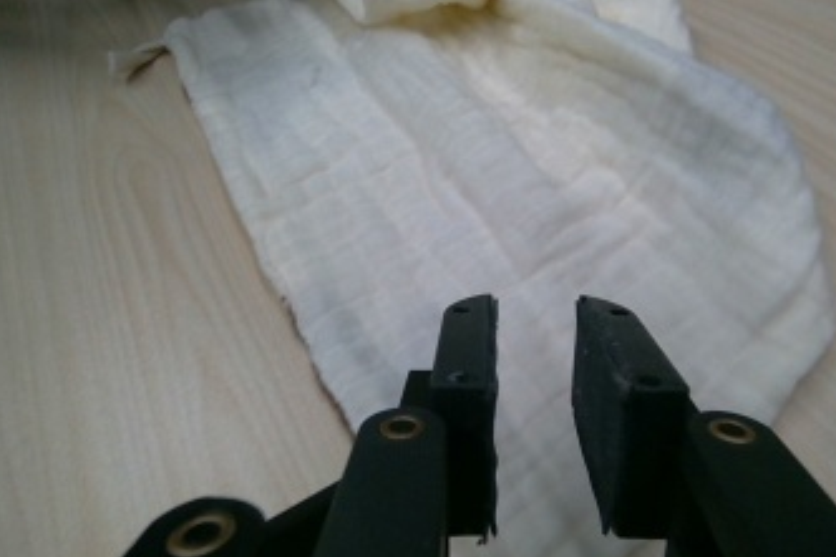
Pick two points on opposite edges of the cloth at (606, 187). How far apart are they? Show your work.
Actual size ≈ 17.3 cm
Edge pixels: (310, 346), (767, 101)
Apparent size = √((767 - 310)² + (346 - 101)²) = 519 px
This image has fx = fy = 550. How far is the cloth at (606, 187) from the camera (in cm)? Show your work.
Depth = focal length × actual size / apparent size = 550 × 17.3 / 519 = 18.3 cm
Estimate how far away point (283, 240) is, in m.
0.184
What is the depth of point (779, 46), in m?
0.214
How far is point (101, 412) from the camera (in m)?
0.157
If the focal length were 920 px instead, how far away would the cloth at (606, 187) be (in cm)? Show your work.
Depth = focal length × actual size / apparent size = 920 × 17.3 / 519 = 30.7 cm
